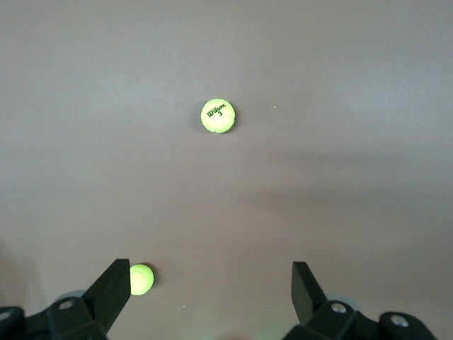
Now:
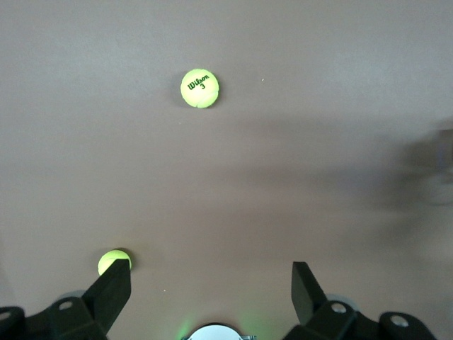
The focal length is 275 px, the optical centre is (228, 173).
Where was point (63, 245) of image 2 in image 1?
[93, 259]
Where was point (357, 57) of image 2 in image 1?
[362, 85]
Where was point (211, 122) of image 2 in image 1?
[228, 145]
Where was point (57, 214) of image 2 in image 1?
[90, 230]
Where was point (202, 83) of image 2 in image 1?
[220, 111]
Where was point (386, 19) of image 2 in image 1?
[387, 50]
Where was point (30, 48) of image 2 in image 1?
[76, 86]
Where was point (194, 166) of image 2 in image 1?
[213, 186]
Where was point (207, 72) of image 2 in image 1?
[224, 101]
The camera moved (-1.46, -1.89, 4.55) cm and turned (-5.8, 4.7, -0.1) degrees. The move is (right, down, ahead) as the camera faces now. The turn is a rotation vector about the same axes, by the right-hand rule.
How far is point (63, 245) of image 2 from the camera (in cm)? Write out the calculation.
Match in image 1: (93, 259)
Lens distortion: small
Without the rotation = (93, 259) rotated by (5.8, -4.7, 0.1) degrees = (68, 232)
Parallax in y = 232 - 245 = -13 px
Pixels from centre = 232 - 173 = 59 px
Depth = (focal length * move down - pixels from centre * move ahead) / parallax = (275 * (-1.89) - 59 * 4.55) / (-13) = (-519.75 - 268.45) / (-13) = -788.2 / (-13) = 60.6 cm
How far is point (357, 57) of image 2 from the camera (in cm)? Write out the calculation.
Match in image 1: (362, 85)
Lens distortion: small
Without the rotation = (362, 85) rotated by (5.8, -4.7, 0.1) degrees = (340, 57)
Parallax in x = 340 - 357 = -17 px
Pixels from centre = 340 - 228 = 112 px
Depth = (focal length * move right - pixels from centre * move ahead) / parallax = (275 * (-1.46) - 112 * 4.55) / (-17) = (-401.5 - 509.6) / (-17) = -911.1 / (-17) = 53.6 cm
